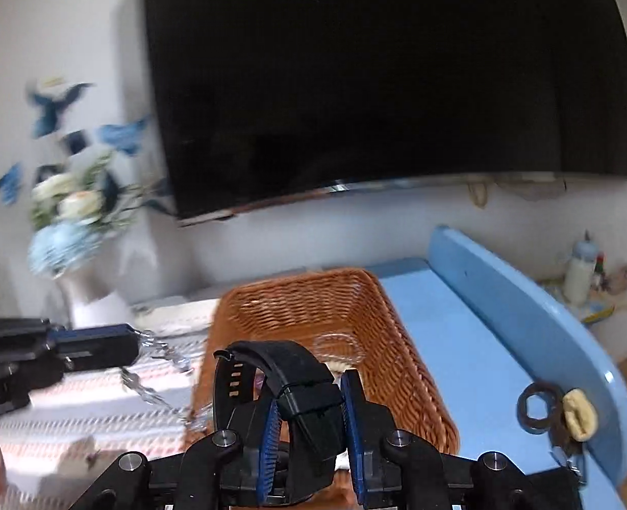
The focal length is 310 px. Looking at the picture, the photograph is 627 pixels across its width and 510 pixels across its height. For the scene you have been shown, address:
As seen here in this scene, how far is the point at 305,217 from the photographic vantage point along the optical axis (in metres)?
0.493

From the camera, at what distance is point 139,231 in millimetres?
464

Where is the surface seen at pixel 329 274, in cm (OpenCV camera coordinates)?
(2.0, 2.4, 39.1)

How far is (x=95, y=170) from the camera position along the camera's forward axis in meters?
0.331

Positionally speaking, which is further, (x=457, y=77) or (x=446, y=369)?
(x=457, y=77)

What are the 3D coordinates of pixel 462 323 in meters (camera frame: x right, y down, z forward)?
(0.188, 0.083, 0.359)

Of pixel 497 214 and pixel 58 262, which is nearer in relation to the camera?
pixel 58 262

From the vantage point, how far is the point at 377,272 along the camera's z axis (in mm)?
513

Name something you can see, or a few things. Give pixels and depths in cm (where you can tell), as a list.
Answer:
- black watch (294,386): 10.0 cm
- wicker basket (403,350): 24.9 cm
- silver chain (145,389)

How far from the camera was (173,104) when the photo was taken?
1.035 ft

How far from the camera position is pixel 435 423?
179 mm

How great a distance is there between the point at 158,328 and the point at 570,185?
85.6 cm

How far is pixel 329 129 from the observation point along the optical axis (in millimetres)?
350

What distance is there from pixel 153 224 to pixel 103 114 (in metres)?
0.206

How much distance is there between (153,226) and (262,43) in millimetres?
324

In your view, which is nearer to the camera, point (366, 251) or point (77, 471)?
point (77, 471)

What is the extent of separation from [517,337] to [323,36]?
0.406 metres

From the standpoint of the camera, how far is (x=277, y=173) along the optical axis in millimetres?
362
